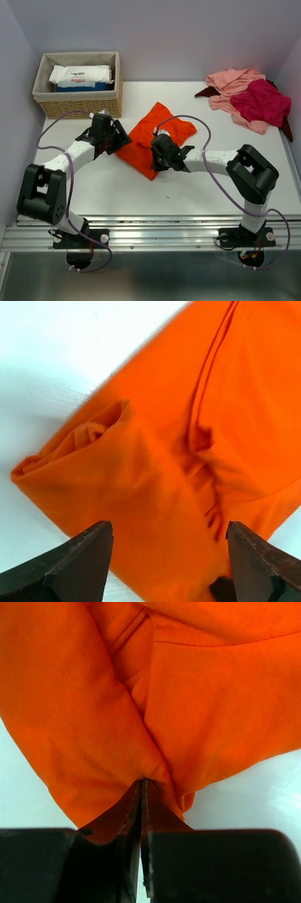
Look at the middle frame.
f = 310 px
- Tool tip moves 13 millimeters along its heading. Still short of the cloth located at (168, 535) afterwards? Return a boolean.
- true
